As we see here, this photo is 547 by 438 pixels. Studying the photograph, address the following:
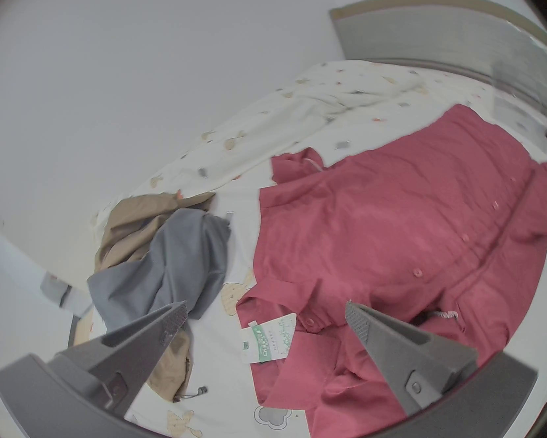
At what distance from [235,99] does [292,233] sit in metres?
0.86

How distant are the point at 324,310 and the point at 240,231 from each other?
21.9 centimetres

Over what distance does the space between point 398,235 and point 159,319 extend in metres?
0.27

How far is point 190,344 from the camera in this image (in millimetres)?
230

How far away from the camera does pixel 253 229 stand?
1.095 feet

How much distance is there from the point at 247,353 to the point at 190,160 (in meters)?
0.65

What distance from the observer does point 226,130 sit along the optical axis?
71.0 cm

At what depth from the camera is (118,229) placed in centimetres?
27.1

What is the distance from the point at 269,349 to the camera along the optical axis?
7.07 inches

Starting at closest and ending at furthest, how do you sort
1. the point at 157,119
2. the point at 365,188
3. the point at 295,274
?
the point at 295,274 → the point at 365,188 → the point at 157,119

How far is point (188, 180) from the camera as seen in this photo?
1.932 feet

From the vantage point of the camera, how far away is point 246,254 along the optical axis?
30.2cm

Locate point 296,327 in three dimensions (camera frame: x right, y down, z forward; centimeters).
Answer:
(2.6, 11.6, 16.4)

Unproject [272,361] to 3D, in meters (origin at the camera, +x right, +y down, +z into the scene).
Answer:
(0.001, 0.176, 0.172)

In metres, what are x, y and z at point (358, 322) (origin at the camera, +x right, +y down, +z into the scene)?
(0.046, 0.055, 0.077)

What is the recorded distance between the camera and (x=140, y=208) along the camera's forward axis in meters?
0.31

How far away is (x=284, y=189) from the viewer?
1.010ft

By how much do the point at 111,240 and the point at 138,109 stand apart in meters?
0.77

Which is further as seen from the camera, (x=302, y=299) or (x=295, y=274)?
(x=295, y=274)

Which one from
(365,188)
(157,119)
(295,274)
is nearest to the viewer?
(295,274)

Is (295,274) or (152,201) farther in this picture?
(152,201)

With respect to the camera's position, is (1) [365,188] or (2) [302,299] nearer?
(2) [302,299]

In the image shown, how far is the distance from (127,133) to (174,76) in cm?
37.5
